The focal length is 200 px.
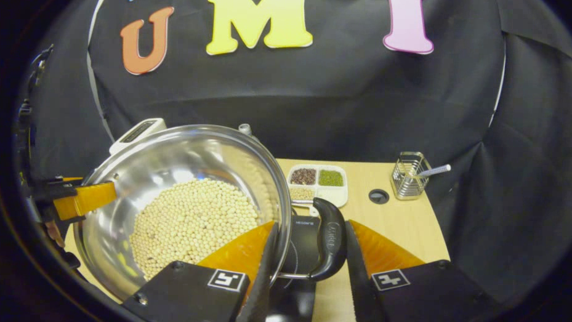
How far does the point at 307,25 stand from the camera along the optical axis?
1.559 feet

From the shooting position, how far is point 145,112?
2.243 feet

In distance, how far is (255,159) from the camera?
0.222m

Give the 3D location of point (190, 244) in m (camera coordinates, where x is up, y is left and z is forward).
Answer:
(-0.113, 0.115, 0.198)

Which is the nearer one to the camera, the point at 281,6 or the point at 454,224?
the point at 281,6

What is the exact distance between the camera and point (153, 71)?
1.924 ft

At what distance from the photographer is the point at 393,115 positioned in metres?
0.588

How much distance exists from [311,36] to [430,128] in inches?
21.59

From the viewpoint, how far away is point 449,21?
30.9cm

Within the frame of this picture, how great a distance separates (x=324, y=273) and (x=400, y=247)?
4.8 centimetres

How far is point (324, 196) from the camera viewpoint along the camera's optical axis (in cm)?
47.8

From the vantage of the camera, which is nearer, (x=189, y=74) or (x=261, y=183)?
(x=261, y=183)

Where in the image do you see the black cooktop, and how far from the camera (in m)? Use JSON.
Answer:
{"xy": [297, 296], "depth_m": 0.248}

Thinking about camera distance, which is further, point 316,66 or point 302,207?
point 316,66

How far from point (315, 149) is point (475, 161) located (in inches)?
27.57

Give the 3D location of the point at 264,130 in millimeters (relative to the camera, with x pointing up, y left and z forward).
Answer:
(127, 81, 727)

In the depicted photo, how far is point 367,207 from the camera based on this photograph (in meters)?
0.438

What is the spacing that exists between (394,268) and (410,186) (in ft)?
1.335

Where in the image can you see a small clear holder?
(409, 174)
